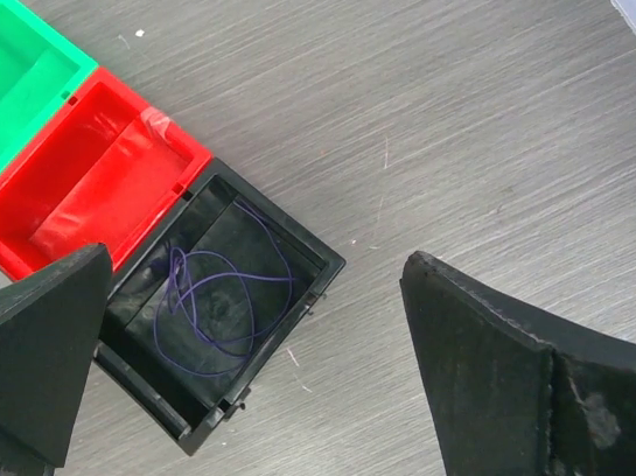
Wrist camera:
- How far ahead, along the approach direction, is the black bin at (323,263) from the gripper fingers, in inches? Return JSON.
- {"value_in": 4.2}
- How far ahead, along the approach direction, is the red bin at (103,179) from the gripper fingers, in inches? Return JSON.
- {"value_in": 8.9}
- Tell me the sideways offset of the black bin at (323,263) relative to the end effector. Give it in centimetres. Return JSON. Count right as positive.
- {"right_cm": 4.4}
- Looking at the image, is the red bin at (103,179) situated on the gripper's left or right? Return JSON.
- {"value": "left"}
